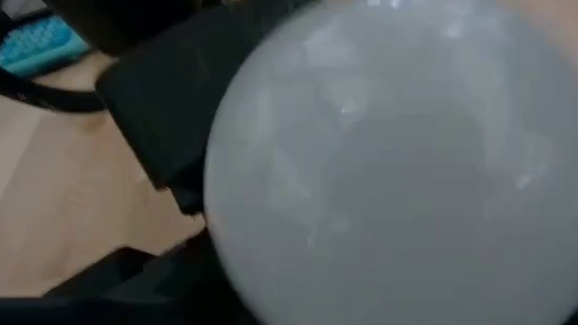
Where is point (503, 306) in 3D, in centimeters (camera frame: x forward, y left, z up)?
(5.4, -3.5, -2.4)

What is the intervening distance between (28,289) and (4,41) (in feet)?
1.41

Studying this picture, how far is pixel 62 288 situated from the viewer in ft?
0.35

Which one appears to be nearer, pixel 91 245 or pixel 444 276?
pixel 444 276

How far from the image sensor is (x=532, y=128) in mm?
53

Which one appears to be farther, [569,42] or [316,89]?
[569,42]

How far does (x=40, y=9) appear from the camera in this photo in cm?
56.1

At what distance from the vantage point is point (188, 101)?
0.265ft

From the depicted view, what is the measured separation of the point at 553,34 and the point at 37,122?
19.69 inches

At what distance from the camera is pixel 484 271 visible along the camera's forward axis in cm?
5.4

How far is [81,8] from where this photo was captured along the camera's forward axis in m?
0.12

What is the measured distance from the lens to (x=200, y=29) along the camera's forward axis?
0.271 feet

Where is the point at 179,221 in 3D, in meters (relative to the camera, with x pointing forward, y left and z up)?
(0.237, 0.075, -0.041)

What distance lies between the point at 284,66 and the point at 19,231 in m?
0.30

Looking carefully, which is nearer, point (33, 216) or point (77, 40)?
point (33, 216)

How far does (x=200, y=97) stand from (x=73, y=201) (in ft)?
0.83

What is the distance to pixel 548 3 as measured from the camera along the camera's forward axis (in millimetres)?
300
